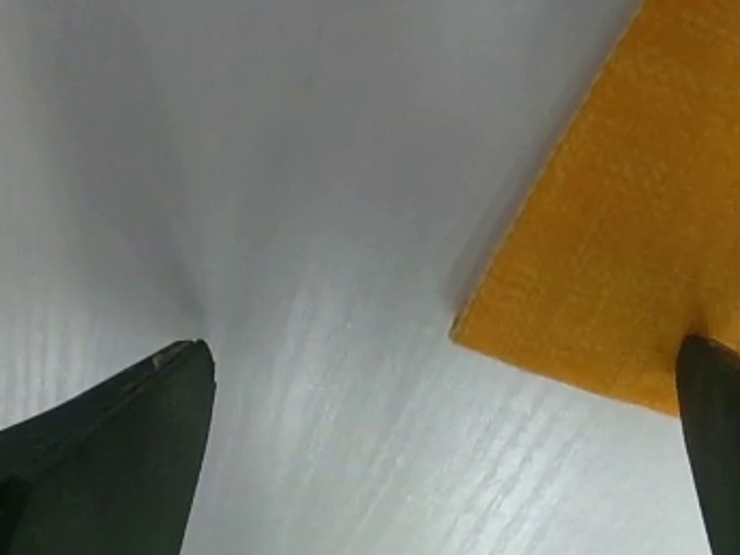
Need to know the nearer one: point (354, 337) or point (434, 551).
point (354, 337)
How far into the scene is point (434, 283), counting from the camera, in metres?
0.142
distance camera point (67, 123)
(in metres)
0.132
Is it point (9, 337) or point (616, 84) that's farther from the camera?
point (9, 337)
